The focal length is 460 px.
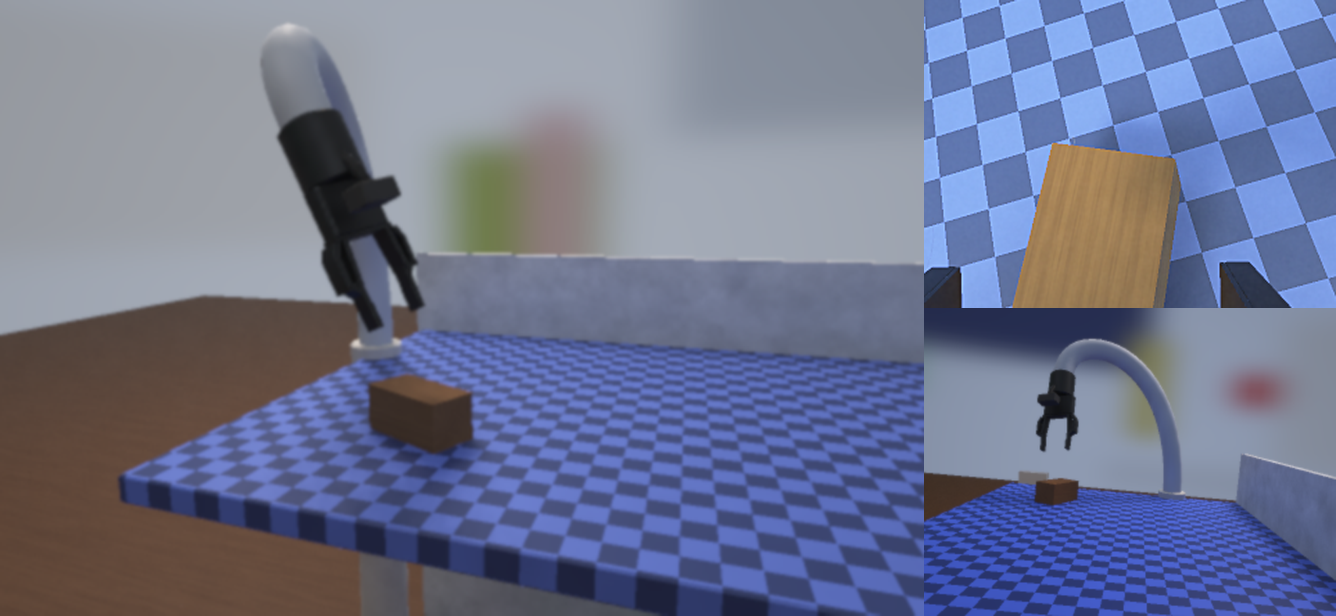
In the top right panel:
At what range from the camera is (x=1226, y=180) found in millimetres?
261

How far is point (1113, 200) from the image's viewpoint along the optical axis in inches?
8.30

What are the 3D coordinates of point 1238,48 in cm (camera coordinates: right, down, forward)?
(6.8, -6.6, 28.3)

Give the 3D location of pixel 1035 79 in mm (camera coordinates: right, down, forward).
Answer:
(-62, -49, 299)

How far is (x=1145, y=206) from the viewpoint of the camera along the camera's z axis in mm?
208

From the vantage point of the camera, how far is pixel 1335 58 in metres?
0.271

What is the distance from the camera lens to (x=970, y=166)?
0.288 metres

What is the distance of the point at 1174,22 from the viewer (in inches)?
11.61

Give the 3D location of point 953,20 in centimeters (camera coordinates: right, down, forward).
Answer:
(-12.8, -9.7, 32.3)

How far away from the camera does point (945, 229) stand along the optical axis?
27.8cm

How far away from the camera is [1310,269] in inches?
9.50

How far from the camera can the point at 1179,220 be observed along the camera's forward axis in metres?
0.259
